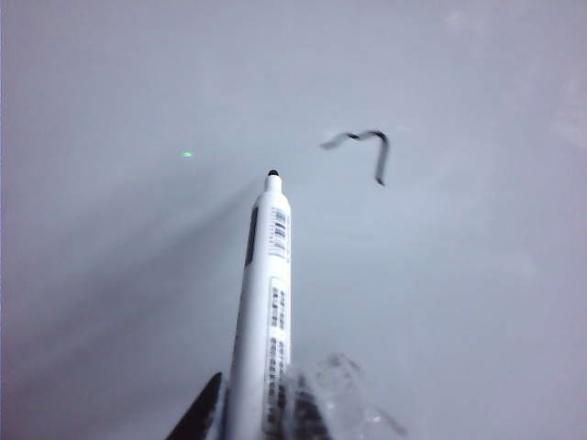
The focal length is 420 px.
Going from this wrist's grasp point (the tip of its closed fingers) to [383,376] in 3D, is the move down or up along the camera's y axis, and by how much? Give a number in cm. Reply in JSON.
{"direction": "down", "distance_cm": 5.5}

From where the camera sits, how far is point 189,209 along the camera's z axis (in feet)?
0.734

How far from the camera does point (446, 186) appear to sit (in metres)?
0.197

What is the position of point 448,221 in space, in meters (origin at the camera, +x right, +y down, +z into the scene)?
(0.073, 0.001, 0.202)

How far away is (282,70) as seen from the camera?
0.637 feet

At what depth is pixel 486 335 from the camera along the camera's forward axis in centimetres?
22.0

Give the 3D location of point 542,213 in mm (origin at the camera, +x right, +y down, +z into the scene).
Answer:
(111, -3, 192)

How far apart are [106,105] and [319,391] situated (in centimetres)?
18.4

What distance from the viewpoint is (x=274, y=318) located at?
4.25 inches

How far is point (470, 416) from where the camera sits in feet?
0.792

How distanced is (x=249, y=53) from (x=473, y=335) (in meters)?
0.183

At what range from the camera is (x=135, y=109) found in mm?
211

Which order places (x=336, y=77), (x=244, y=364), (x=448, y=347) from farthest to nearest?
(x=448, y=347) > (x=336, y=77) > (x=244, y=364)

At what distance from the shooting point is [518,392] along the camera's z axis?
228 mm

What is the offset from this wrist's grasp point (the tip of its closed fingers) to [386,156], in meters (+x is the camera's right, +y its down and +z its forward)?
(0.051, -0.067, 0.102)

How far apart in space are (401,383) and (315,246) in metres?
0.098

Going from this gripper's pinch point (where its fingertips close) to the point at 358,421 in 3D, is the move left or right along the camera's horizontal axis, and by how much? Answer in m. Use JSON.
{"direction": "right", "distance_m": 0.021}

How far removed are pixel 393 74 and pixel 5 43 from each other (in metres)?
0.183

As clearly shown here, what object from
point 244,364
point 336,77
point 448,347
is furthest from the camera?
point 448,347

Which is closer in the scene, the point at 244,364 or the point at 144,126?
the point at 244,364

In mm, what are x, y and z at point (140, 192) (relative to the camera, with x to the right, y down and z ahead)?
(-84, -14, 223)

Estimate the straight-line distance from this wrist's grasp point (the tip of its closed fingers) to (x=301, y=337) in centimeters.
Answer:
15.3

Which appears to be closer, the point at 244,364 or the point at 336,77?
the point at 244,364

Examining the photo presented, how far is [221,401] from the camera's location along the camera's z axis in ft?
0.275

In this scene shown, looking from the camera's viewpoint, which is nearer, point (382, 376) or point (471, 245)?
point (471, 245)

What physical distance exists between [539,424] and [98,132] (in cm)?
28.7

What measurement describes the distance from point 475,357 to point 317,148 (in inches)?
5.55
